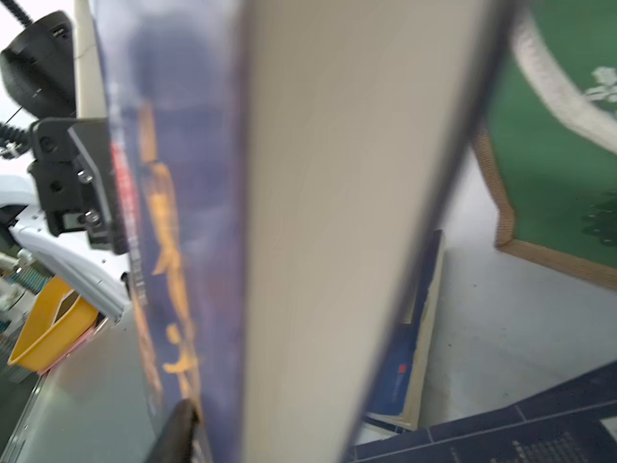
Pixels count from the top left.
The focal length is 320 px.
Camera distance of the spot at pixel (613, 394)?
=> 20.2 centimeters
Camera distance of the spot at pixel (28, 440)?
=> 52.5 centimeters
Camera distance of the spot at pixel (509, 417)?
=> 20.8 centimeters
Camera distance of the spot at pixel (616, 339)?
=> 26.0 centimeters
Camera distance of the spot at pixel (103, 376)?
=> 54.5 centimeters
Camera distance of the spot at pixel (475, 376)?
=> 27.9 centimeters
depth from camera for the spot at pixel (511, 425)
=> 20.6 centimeters
